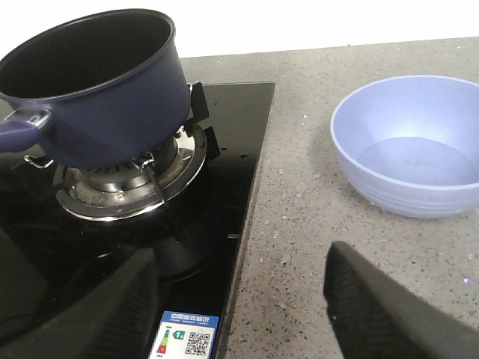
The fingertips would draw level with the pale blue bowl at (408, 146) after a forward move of 0.26 m.
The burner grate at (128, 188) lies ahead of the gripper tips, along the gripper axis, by 0.26 m.
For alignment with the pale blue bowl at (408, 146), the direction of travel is right.
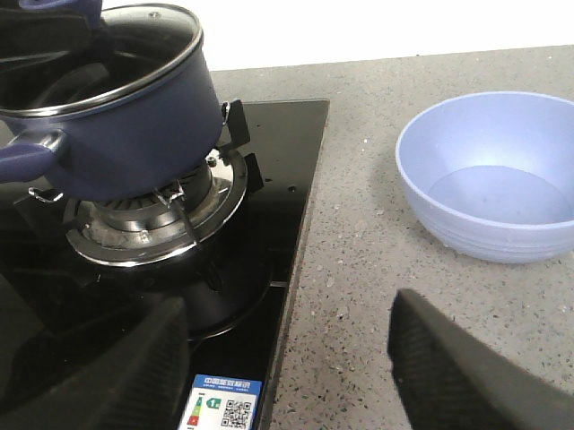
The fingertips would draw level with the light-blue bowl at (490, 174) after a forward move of 0.26 m.
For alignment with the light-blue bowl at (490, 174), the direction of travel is right.
